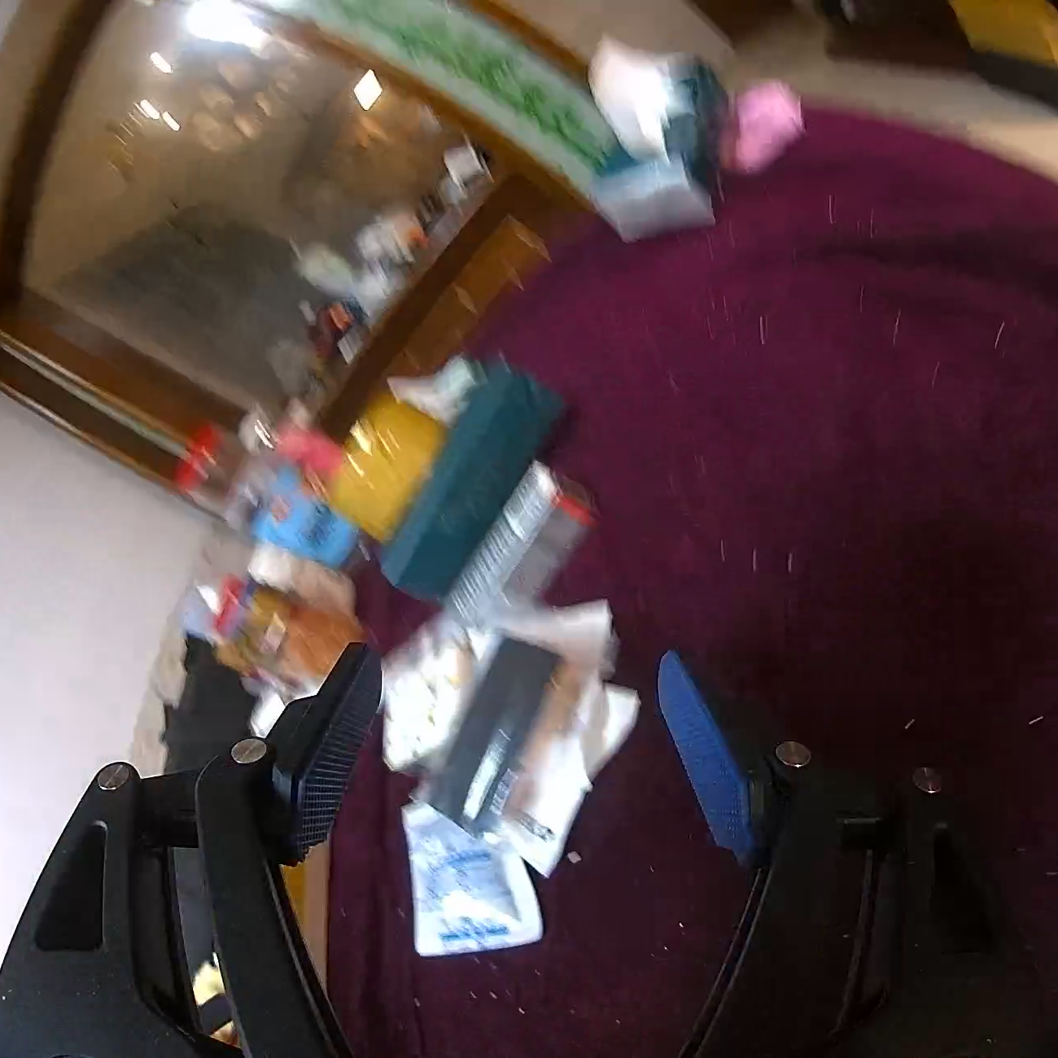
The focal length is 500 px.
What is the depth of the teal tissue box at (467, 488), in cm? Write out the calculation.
Real span ≈ 14.7 cm
Opposite edges: (408, 592), (530, 378)
Apparent span = √((530 − 408)² + (592 − 378)²) = 246 px
Depth = focal length × real span / apparent span = 500 × 14.7 / 246 = 29.9 cm
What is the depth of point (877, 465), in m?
0.14
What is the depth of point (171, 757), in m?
1.11
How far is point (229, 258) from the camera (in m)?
1.06
